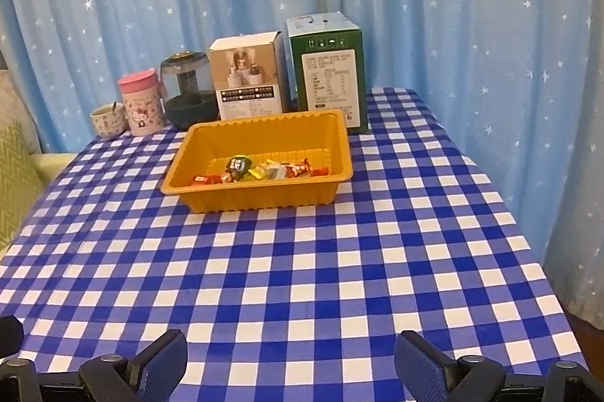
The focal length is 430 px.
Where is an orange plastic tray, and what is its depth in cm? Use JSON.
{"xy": [315, 135], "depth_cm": 73.1}
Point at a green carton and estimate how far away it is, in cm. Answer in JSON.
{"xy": [325, 44], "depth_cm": 68.7}
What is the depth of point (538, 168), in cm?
106.1
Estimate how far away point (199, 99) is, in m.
0.909
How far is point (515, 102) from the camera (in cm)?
94.6
